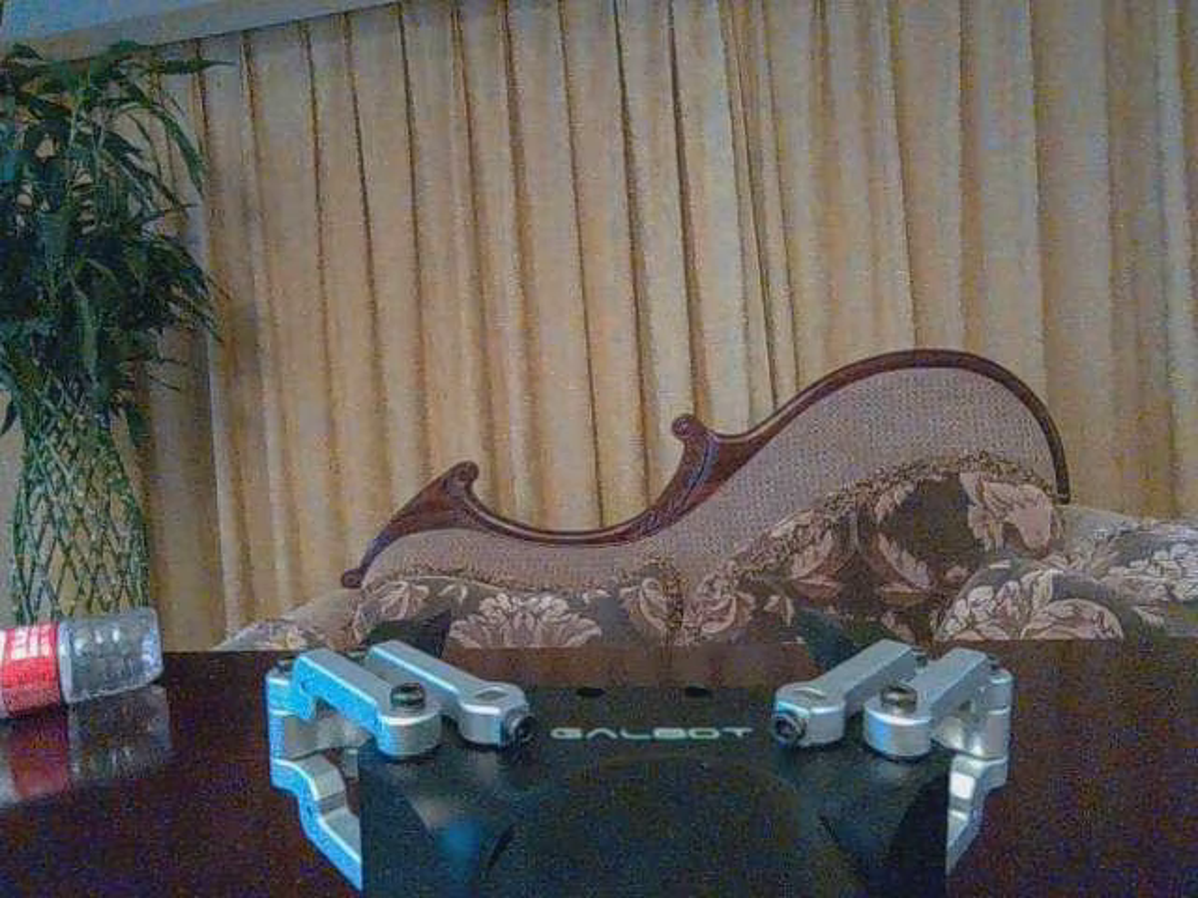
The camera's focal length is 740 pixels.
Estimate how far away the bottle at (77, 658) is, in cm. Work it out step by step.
Actual size ≈ 5.8 cm
Endpoints: (71, 620), (84, 700)
Apparent size = √((84 - 71)² + (700 - 620)²) = 81 px
Distance from the camera = focal length × actual size / apparent size = 740 × 5.8 / 81 = 53.0 cm
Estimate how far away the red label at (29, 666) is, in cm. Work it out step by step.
Actual size ≈ 5.8 cm
Endpoints: (29, 625), (29, 709)
Apparent size = 709 - 625 = 84 px
Distance from the camera = focal length × actual size / apparent size = 740 × 5.8 / 84 = 51.1 cm
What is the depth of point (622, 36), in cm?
220.4
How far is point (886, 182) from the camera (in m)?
2.117
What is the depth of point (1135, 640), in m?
0.499
